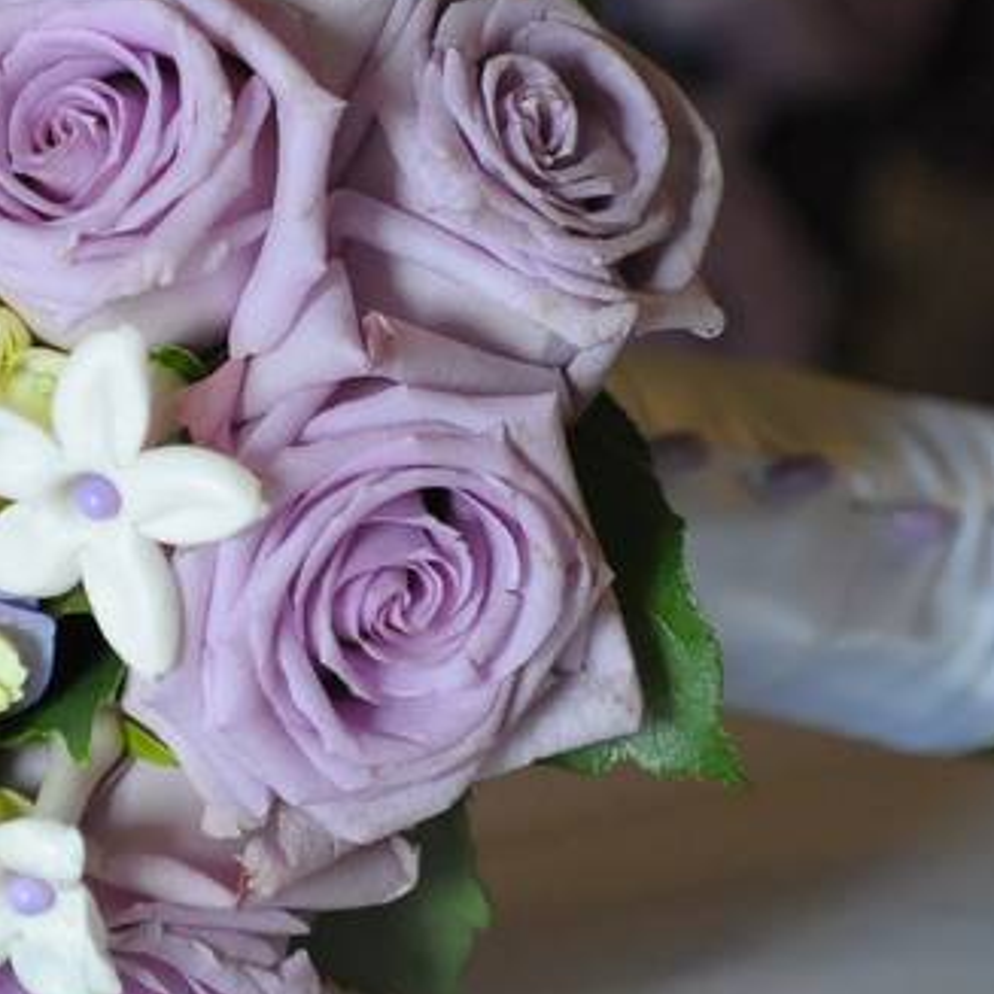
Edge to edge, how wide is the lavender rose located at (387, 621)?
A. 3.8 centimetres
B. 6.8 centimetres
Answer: B.
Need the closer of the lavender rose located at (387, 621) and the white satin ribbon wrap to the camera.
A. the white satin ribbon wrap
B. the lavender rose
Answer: B.
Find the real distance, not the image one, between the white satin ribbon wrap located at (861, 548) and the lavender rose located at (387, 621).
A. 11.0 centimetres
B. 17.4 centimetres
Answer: B.
